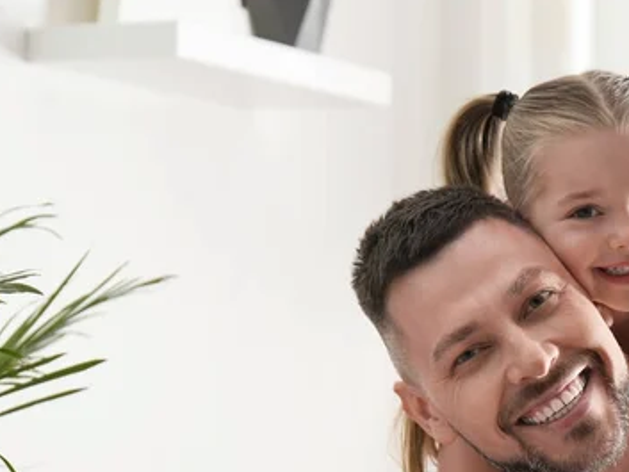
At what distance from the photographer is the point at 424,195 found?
5.44 ft

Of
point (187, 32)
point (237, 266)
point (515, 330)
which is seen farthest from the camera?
point (237, 266)

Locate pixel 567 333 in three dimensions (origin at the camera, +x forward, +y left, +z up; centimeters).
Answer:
(153, -24, -9)

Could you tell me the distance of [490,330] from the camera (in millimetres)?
1549

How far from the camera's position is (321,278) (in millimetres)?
3515

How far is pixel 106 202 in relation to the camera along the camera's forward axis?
2919 millimetres

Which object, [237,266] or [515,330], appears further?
[237,266]

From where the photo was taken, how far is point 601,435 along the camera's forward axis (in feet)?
5.08

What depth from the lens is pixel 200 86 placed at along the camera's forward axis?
3027 mm

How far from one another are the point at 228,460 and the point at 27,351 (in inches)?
46.7

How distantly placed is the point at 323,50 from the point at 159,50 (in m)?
0.89

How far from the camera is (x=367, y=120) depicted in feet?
12.1

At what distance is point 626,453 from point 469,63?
7.10ft

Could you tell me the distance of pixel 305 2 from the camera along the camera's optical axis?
3065 millimetres

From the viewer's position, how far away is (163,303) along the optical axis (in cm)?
305

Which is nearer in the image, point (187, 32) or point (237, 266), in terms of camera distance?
point (187, 32)

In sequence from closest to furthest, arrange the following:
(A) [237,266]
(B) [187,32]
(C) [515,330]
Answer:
(C) [515,330] → (B) [187,32] → (A) [237,266]

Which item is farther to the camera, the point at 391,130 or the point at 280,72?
the point at 391,130

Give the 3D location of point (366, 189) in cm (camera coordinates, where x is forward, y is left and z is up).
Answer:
(368, -12, 11)

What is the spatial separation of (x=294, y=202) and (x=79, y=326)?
73 centimetres

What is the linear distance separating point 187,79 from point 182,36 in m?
0.25

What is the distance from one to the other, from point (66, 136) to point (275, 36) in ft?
1.51

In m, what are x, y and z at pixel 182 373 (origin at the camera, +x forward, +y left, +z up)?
(3.10, 0.25, -0.26)
